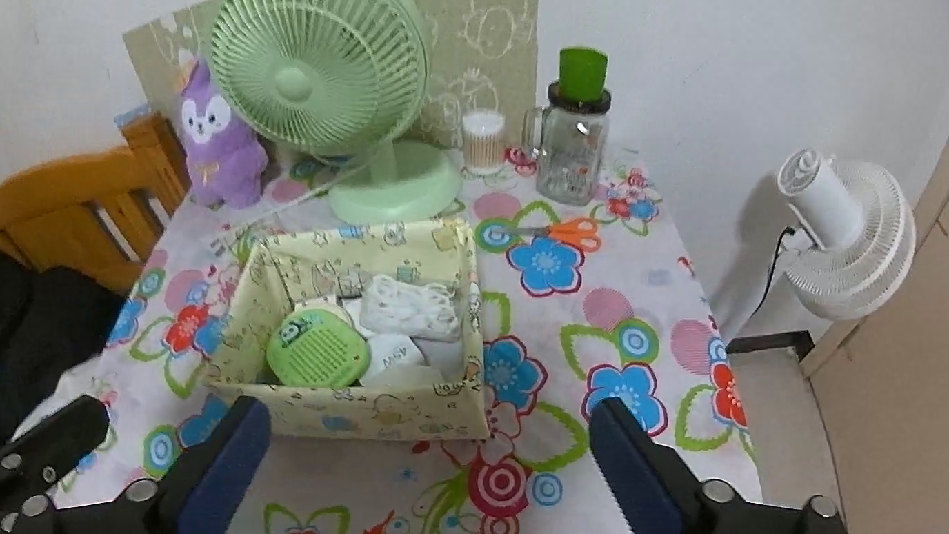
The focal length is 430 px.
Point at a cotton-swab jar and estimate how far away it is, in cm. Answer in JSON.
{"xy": [482, 143], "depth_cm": 51.3}
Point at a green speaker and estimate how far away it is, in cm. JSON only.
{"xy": [315, 351], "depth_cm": 33.9}
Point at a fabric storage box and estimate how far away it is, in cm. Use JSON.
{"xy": [363, 413], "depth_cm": 27.7}
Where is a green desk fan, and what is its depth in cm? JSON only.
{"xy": [322, 82], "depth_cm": 31.5}
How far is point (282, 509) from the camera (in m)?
0.299
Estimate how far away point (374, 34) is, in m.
0.285
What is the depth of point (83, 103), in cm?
51.0
